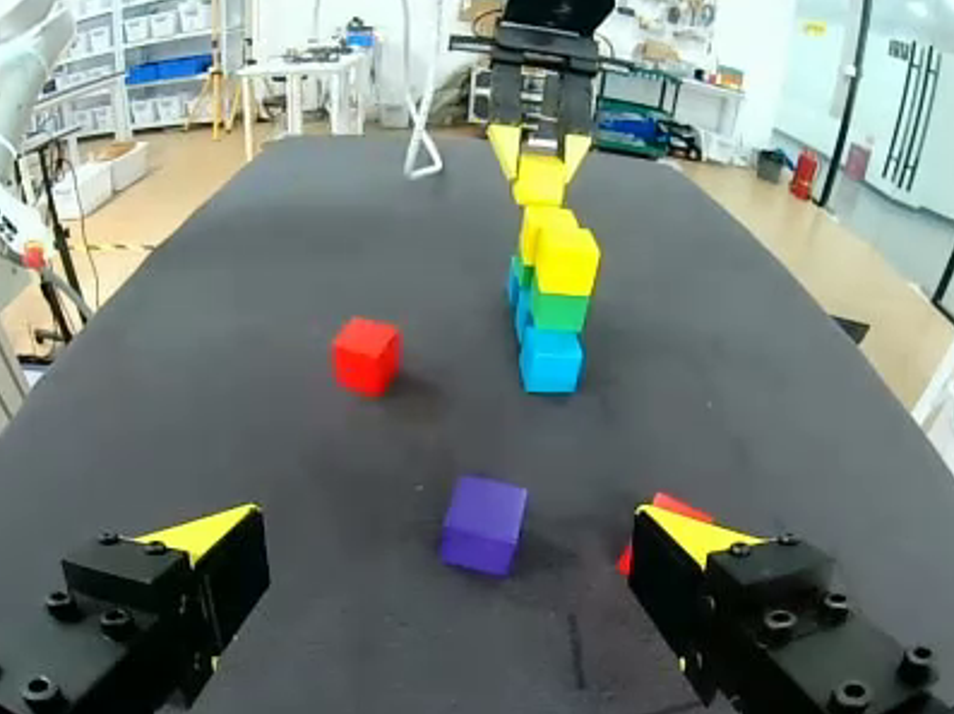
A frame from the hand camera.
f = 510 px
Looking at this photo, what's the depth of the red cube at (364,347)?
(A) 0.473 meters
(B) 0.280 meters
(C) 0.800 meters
B
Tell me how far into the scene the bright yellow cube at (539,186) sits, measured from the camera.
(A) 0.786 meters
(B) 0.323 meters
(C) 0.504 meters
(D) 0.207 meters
B
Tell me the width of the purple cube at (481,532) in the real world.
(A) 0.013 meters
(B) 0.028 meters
B
